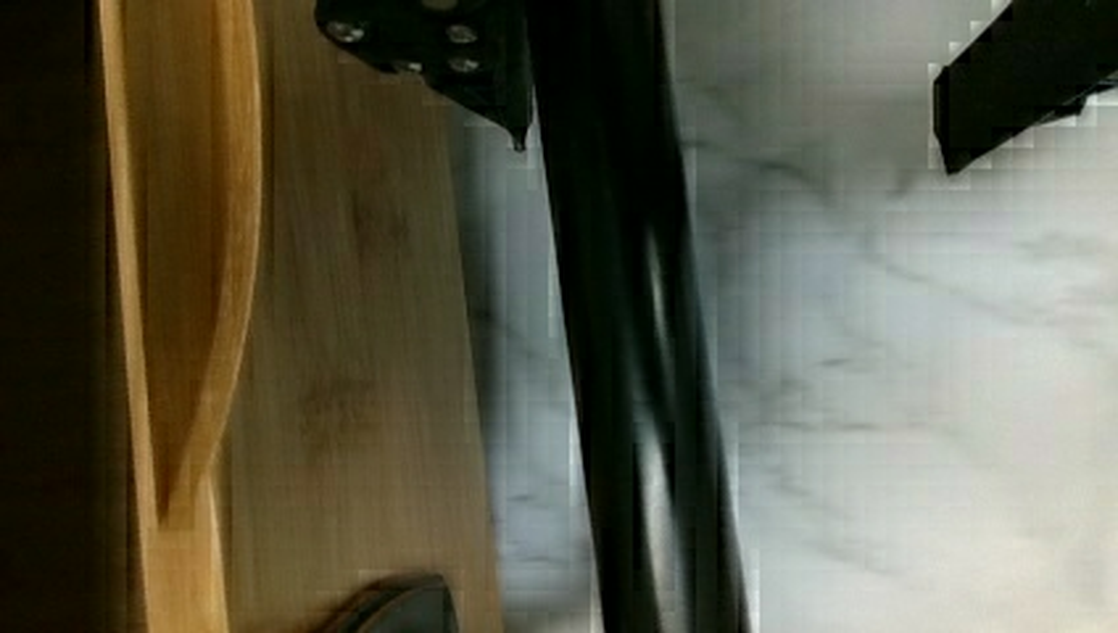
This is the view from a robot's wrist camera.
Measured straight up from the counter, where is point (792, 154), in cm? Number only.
0.0
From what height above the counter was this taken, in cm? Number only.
20.9
